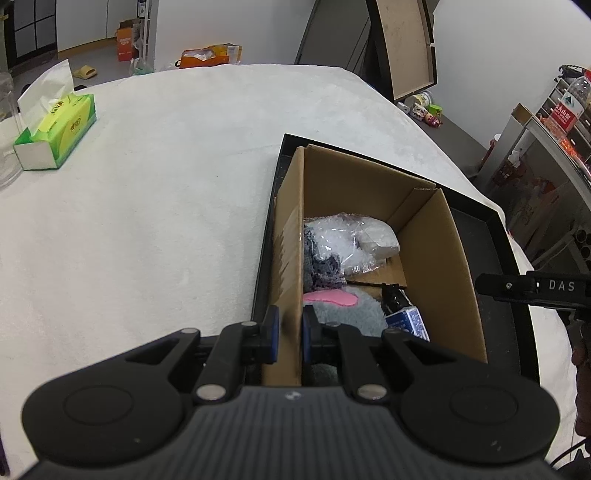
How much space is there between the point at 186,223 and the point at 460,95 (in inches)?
42.89

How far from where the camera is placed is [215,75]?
0.494 meters

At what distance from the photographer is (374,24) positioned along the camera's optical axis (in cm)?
54.7

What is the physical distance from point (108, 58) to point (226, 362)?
7.575 feet

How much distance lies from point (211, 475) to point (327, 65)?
1.709 metres

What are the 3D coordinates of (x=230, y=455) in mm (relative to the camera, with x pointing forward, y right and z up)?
(39, -11, -39)

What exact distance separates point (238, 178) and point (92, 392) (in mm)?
308

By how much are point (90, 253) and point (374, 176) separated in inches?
11.62

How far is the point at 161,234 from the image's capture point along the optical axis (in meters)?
0.259

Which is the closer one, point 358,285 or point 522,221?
point 358,285

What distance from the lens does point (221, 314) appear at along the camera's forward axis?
229 millimetres

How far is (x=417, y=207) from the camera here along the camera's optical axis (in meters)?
0.275

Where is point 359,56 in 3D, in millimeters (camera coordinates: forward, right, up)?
(1130, 342, 963)

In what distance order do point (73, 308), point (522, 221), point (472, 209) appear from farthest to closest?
point (522, 221), point (472, 209), point (73, 308)

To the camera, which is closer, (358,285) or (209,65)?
(358,285)

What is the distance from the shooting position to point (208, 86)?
1.509ft

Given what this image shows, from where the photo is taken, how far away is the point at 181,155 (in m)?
0.334

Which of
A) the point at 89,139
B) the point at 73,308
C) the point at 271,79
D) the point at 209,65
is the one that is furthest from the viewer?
the point at 209,65

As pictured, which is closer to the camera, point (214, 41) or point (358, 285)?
point (358, 285)

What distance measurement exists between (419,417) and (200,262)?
237mm

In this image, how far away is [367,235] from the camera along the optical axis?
0.890ft

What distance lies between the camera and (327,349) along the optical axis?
95 mm

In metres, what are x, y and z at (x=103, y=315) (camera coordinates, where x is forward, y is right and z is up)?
(0.197, -0.168, -0.062)
